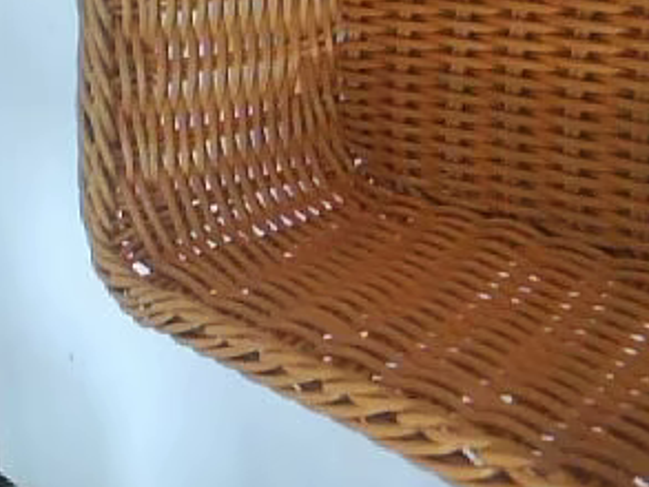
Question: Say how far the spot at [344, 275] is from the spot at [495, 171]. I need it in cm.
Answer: They're about 5.3 centimetres apart.

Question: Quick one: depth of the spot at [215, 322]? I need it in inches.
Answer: Somewhere near 12.2 inches.

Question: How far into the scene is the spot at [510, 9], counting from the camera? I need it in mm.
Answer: 314 millimetres, roughly.

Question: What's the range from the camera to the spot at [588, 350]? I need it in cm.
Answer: 26.6 centimetres or so.

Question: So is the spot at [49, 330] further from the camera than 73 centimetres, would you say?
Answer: No.

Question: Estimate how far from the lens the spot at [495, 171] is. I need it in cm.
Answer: I'd say 32.5 centimetres.

